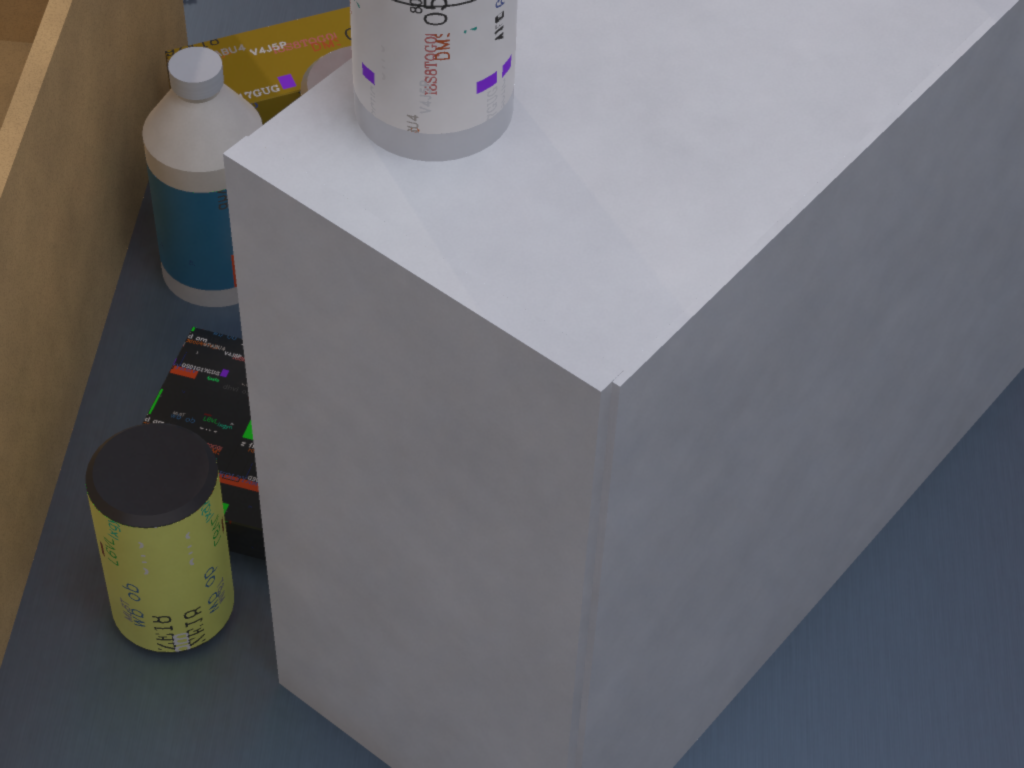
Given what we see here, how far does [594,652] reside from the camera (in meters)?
0.91

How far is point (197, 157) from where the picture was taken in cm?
122.2

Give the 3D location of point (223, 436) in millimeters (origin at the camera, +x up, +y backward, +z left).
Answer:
(-30, -1211, 162)

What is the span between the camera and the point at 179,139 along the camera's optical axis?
1220 millimetres

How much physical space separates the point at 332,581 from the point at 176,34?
533 millimetres

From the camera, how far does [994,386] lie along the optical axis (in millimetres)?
1262

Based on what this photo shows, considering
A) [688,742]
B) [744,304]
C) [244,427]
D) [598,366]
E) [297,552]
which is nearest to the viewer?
[598,366]

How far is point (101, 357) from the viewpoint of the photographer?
4.214 ft

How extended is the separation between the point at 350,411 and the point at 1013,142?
0.35 metres

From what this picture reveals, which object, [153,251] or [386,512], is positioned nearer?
[386,512]

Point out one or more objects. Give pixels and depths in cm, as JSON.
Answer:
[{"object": "bottle", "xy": [195, 176], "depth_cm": 122.7}]

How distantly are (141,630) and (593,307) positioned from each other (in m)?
0.44

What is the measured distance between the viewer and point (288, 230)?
2.779 feet

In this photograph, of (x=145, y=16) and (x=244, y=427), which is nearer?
(x=244, y=427)

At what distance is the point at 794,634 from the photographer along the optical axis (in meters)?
1.17

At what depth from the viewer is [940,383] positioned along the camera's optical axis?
1.15 m

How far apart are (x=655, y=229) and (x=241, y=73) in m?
0.57

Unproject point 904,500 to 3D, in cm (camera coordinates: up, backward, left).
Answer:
(-6.6, -122.7, -22.4)
